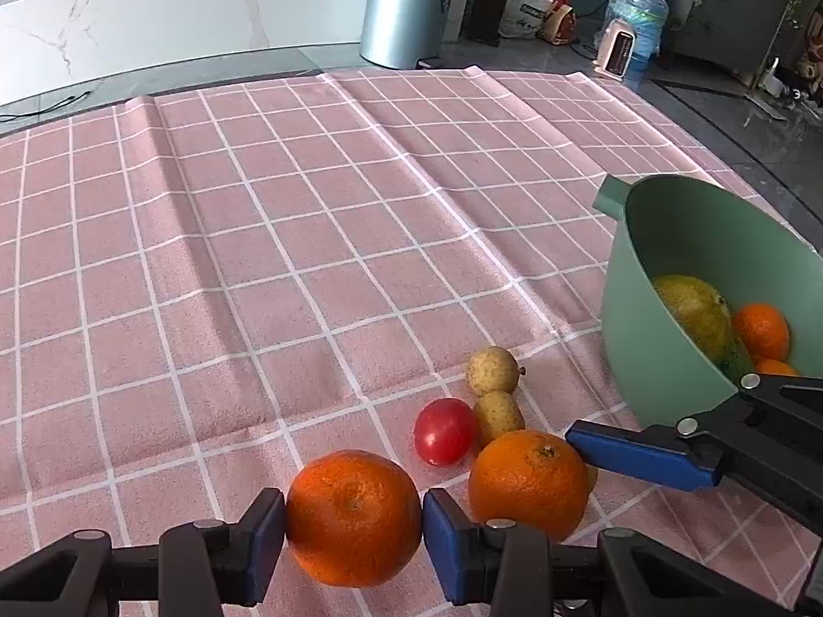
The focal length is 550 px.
1. Find the true width of the red cherry tomato.
2.5cm
2. Calculate the distance from the cloth seen at (119, 317) to the yellow-green fruit seen at (694, 304).
28.2cm
3. Is the red cherry tomato or the cloth the nearer one?
the red cherry tomato
4. What distance is the green bowl from the camera at?
29.2cm
